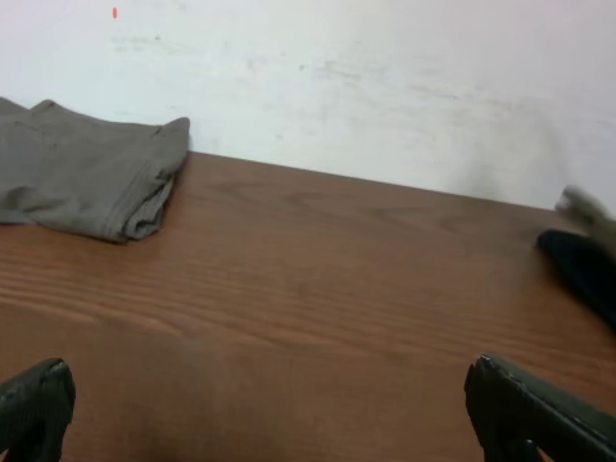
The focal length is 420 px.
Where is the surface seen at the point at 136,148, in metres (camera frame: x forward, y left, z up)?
(0.459, 0.196, 0.094)

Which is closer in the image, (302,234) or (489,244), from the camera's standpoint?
(302,234)

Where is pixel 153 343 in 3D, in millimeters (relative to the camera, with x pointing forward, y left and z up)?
(293, 113, -82)

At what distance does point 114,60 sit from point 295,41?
0.234 m

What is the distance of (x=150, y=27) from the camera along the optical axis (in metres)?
0.499

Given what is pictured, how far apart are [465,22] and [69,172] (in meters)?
0.485

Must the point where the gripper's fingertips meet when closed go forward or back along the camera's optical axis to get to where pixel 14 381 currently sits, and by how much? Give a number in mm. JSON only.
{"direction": "back", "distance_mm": 21}

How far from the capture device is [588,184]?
25.67 inches

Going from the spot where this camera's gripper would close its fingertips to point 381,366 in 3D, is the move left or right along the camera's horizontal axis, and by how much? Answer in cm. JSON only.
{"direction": "right", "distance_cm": 6.6}

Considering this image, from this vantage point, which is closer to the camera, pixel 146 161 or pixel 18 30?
pixel 146 161

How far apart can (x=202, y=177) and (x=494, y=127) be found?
0.405 m

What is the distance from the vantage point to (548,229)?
24.26 inches

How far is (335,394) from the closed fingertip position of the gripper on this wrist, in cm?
21.8

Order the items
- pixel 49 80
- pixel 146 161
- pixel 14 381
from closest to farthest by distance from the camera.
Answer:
pixel 14 381, pixel 146 161, pixel 49 80

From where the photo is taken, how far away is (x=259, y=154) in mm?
594

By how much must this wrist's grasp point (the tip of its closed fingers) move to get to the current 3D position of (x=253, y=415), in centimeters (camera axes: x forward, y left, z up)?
(17.0, 2.6, -8.5)

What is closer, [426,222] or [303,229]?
[303,229]

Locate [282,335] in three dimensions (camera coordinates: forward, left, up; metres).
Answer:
(0.330, 0.021, -0.083)

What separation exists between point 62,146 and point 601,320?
0.584 meters

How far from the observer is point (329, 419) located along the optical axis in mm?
276

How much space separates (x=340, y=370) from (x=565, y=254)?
36.5 centimetres

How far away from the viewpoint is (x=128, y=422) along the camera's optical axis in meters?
0.239

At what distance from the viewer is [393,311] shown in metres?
0.387

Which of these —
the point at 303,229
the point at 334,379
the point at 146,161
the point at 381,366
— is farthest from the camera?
the point at 303,229

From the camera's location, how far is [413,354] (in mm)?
346

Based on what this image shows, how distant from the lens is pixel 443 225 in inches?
21.84

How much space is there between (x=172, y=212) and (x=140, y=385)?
0.222 m
